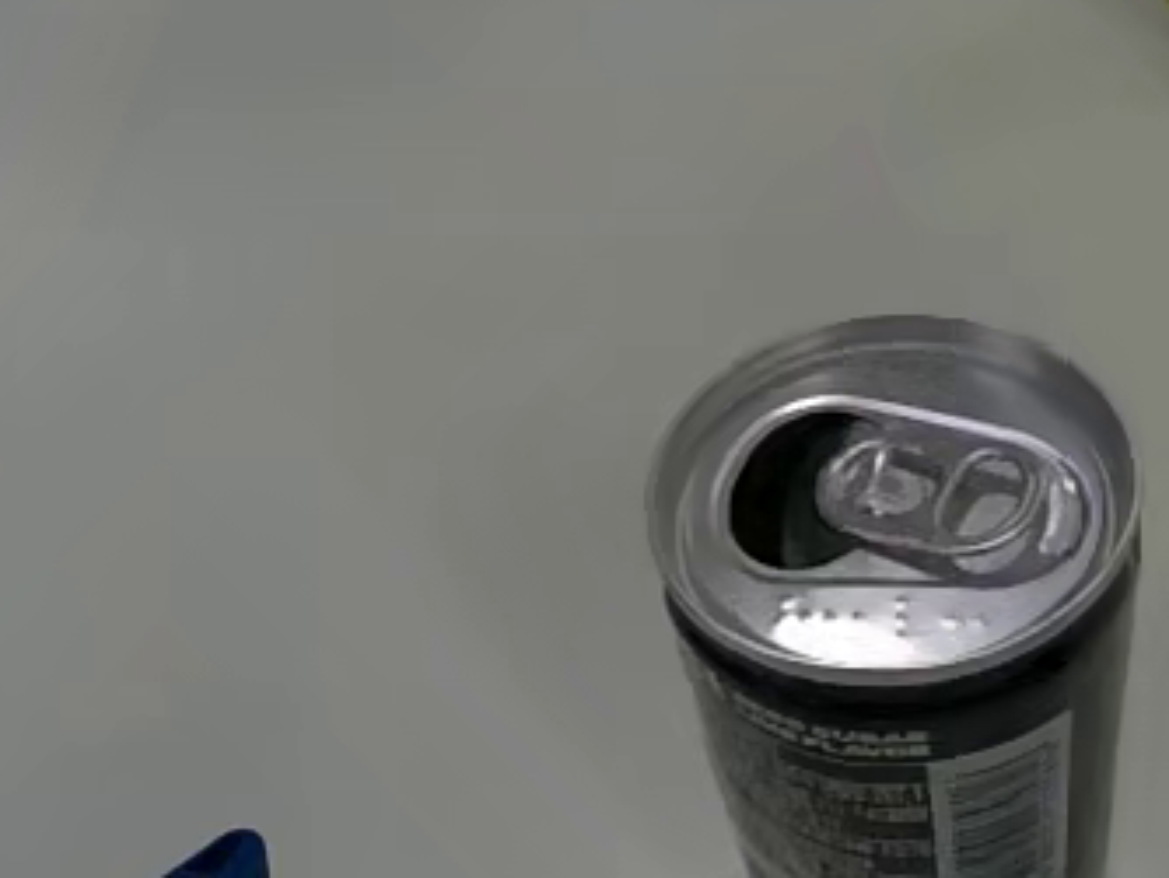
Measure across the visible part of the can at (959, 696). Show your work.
Real size: about 4.7 cm
Endpoints: (694, 696), (1121, 696)
Apparent size = 1121 - 694 = 427 px
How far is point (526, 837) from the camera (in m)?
0.234
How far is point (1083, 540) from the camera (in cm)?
13.7
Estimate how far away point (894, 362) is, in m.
0.158
